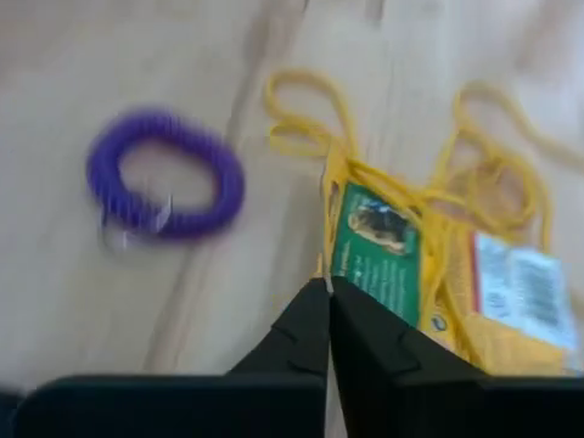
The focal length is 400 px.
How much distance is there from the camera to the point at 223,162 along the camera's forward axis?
14.6 centimetres

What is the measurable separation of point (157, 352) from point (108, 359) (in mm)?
13

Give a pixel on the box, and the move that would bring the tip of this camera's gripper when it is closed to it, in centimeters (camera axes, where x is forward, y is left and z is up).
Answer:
(333, 263), offset (2.9, -0.4, 0.5)

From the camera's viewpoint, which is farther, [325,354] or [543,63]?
[543,63]

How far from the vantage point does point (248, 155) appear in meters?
0.16

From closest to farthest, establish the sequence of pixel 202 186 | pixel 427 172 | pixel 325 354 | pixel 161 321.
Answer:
pixel 325 354 → pixel 161 321 → pixel 202 186 → pixel 427 172

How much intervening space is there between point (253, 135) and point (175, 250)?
0.06 meters

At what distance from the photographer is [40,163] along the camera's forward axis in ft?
0.44

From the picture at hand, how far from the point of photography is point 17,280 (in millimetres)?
115

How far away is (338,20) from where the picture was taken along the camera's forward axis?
0.22 m

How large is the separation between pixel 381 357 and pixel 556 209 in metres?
0.18

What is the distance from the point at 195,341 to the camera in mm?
121

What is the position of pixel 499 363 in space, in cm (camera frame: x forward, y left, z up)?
(13.2, -7.0, -4.9)

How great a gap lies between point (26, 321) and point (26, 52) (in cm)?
10.6

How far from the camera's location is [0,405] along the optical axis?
0.09 metres

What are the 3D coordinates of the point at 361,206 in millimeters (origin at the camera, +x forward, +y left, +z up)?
(153, -27, 5)

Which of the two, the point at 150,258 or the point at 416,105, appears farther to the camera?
the point at 416,105

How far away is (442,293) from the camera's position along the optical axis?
14.3cm
